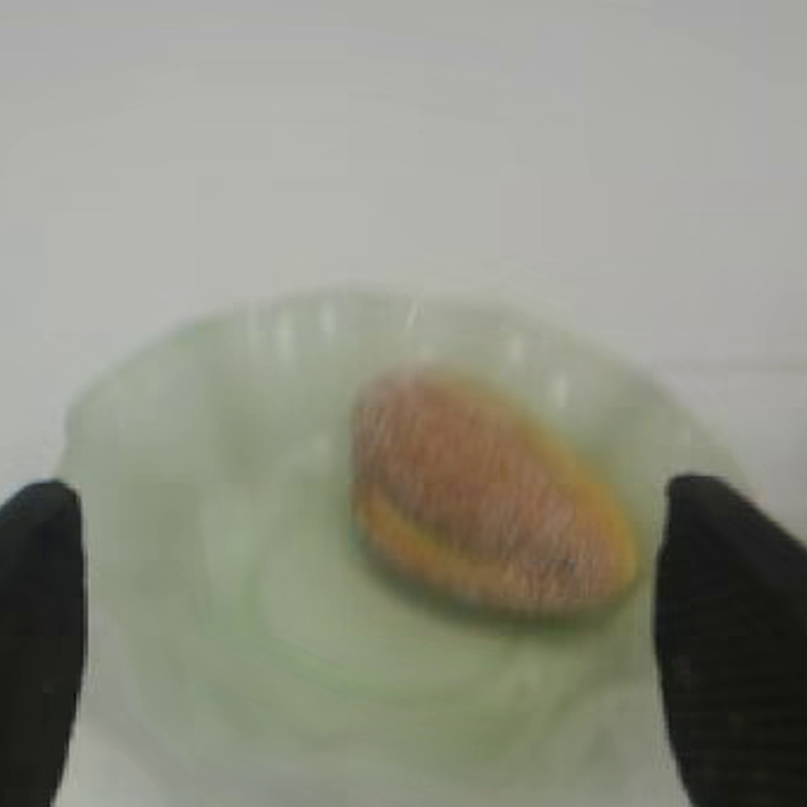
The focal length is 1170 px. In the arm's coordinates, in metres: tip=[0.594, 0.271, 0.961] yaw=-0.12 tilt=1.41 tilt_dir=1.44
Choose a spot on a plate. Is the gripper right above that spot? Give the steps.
Plate: at (208, 555)
Going straight down, the gripper lands: below the image
Offset right in the image: about -0.034 m
Offset up in the image: about 0.198 m
Image right, in the arm's axes = (cos(yaw), sin(yaw)) = (cos(-0.12), sin(-0.12)) = (0.993, -0.120)
Image up, in the arm's axes = (-sin(yaw), cos(yaw)) = (0.120, 0.993)
Move = offset right * image right + offset up * image up = -0.034 * (0.993, -0.120) + 0.198 * (0.120, 0.993) = (-0.010, 0.201) m
Goal = tip + move = (0.594, 0.271) + (-0.010, 0.201) = (0.584, 0.472) m
Length of the move = sqrt((-0.010)^2 + 0.201^2) = 0.201 m
Lined up (within 0.02 m)? 0.201 >= 0.02, so no
